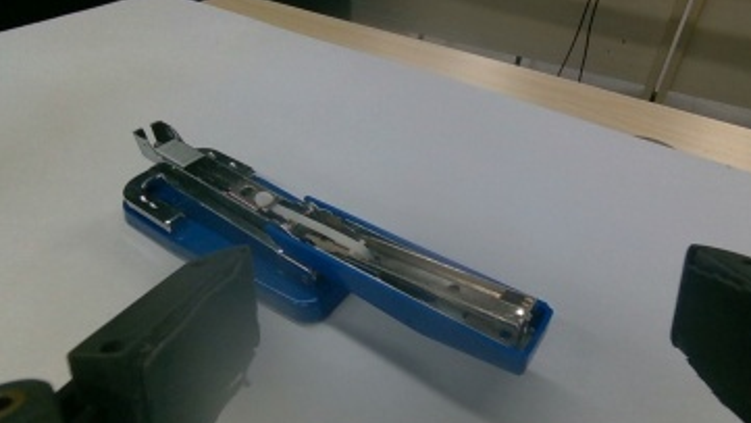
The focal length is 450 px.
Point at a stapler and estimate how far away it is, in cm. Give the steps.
Position in the image: (338, 255)
Endpoints: (298, 319), (348, 213)
Size in the image = sqrt((348 - 298)^2 + (319 - 213)^2) = 117 px
Real size ≈ 4.7 cm
Depth = focal length * real size / size in the image = 450 * 4.7 / 117 = 18.1 cm
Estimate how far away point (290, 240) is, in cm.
17.8
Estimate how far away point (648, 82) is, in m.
1.292
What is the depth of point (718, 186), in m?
0.257
